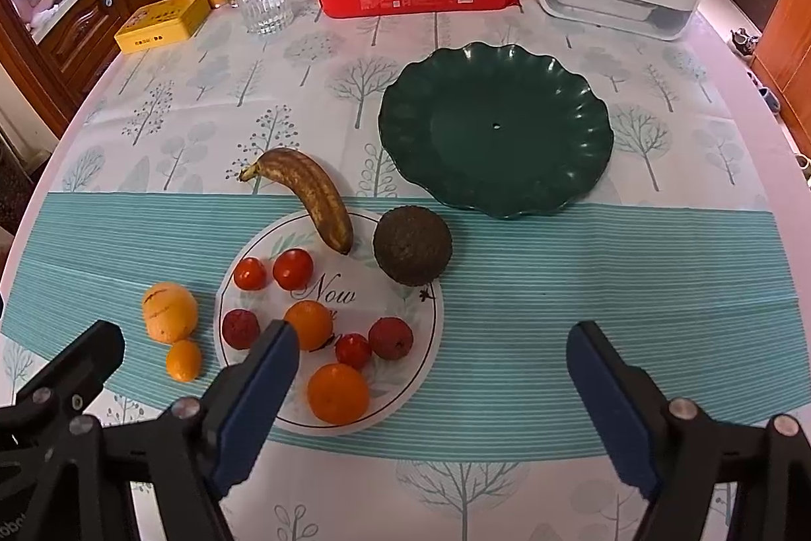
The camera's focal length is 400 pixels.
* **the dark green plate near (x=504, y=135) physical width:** 24.1 centimeters
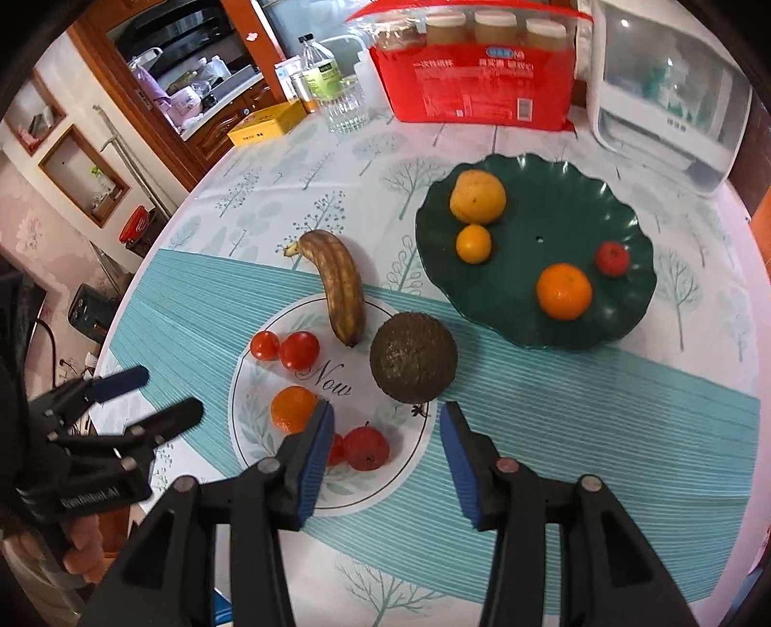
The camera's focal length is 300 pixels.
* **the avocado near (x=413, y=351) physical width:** 5.9 centimeters
